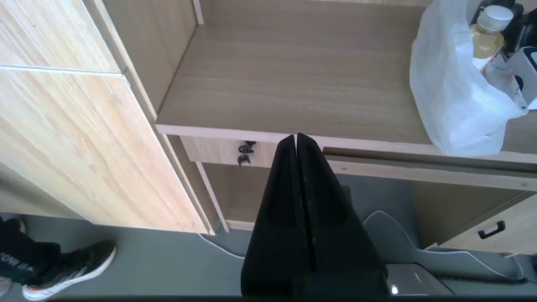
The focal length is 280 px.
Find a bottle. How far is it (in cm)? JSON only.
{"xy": [495, 18], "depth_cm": 40.5}
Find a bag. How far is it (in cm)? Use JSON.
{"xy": [466, 110], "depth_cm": 40.8}
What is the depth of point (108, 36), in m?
0.387
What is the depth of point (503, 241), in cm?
90.9
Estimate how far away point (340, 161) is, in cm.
59.8
